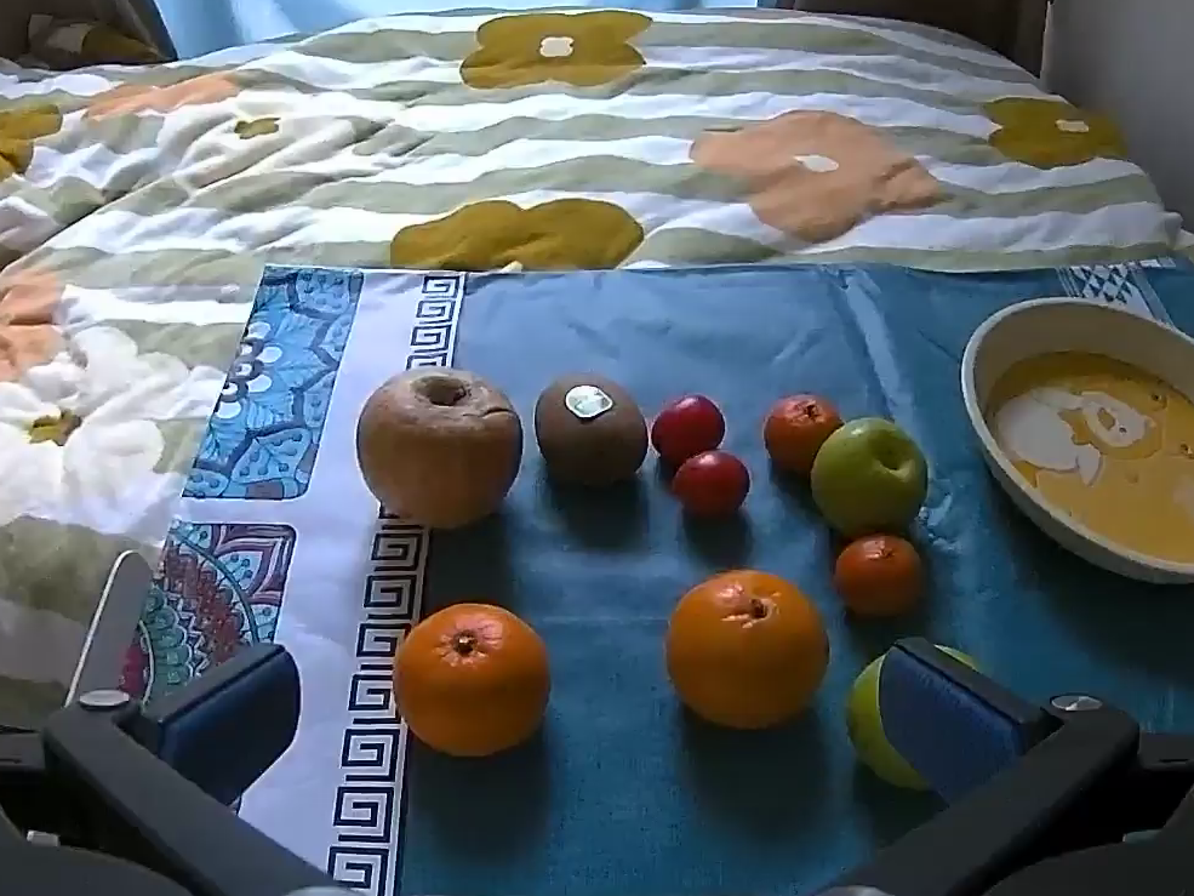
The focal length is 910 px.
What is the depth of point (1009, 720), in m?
0.100
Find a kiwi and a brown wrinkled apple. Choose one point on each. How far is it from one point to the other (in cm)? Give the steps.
Kiwi: at (589, 427), depth ≈ 40.0 cm
Brown wrinkled apple: at (441, 449), depth ≈ 36.5 cm
Offset across the image ≈ 6.1 cm
Depth offset = 40.0 − 36.5 = 3.5 cm
Total distance = √(offset across the image² + depth offset²) = √(6.1² + 3.5²) = 7.0 cm
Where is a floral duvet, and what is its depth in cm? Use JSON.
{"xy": [480, 148], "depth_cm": 105.1}
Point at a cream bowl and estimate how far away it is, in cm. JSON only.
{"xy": [989, 334], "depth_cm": 44.8}
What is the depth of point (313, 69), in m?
1.211
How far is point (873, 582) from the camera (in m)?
0.350
